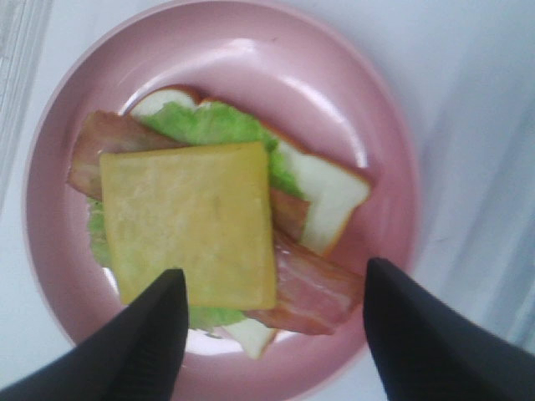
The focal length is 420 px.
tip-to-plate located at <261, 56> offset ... left 1 mm, up 57 mm, forward 127 mm
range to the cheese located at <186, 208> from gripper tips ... 93 mm
